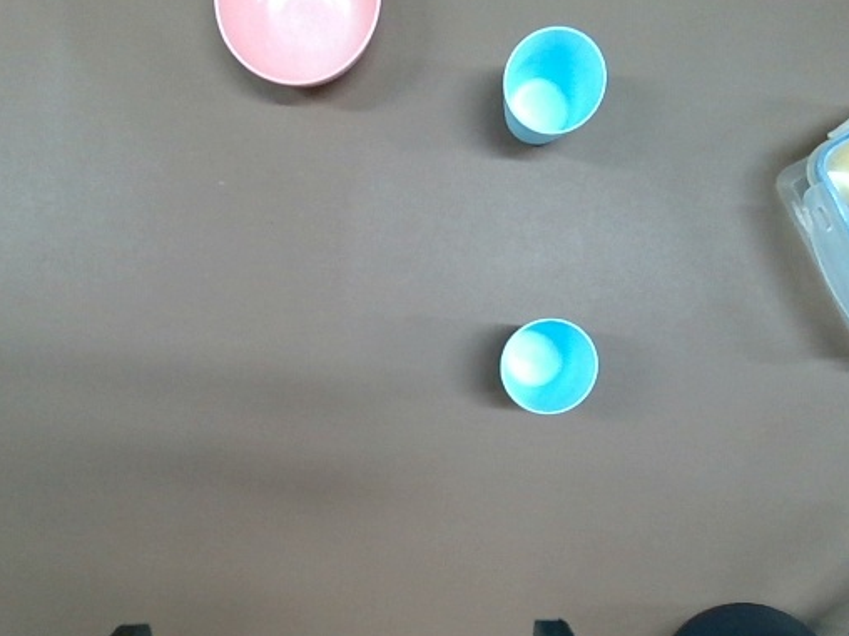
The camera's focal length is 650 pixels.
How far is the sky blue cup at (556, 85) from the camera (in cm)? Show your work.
True span ~ 8.3 cm
Edges: (503, 85), (605, 85)
Span in pixels = 605 - 503 = 102 px
Distance = focal length * true span / span in pixels = 650 * 8.3 / 102 = 52.9 cm
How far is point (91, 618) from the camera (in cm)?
66.6
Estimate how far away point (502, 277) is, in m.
0.59
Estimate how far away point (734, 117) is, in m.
0.55
